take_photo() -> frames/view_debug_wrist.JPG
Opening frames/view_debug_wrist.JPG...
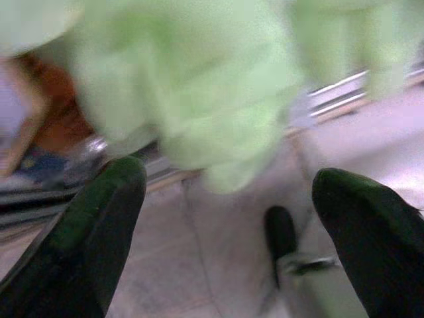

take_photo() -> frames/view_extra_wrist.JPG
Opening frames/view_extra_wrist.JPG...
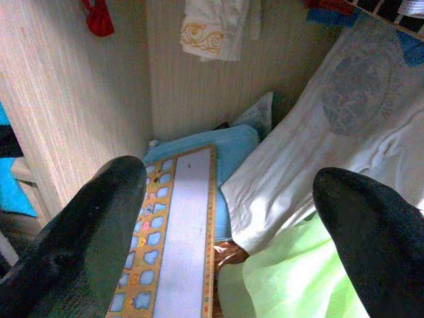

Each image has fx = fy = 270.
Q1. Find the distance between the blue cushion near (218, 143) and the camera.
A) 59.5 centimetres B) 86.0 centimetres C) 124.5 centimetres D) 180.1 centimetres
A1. A)

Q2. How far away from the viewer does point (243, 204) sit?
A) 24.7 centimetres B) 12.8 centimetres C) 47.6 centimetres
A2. C)

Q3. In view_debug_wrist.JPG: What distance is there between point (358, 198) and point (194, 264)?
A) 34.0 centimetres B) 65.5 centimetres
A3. B)

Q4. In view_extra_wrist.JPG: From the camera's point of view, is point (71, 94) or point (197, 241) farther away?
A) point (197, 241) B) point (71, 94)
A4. A)

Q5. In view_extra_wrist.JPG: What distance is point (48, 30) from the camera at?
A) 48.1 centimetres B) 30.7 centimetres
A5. B)

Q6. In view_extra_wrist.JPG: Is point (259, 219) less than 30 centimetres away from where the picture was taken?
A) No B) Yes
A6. A)

